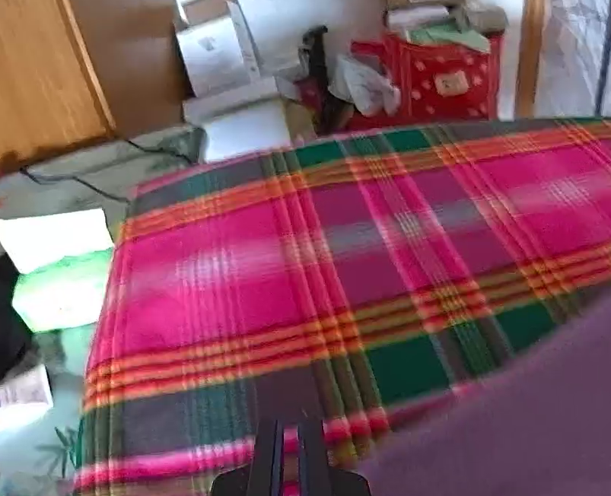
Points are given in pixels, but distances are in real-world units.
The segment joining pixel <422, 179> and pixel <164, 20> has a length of 99 cm.
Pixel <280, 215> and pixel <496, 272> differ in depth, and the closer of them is pixel <496, 272>.
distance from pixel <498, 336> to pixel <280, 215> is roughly 17 cm
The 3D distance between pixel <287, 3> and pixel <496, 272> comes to 111 cm.
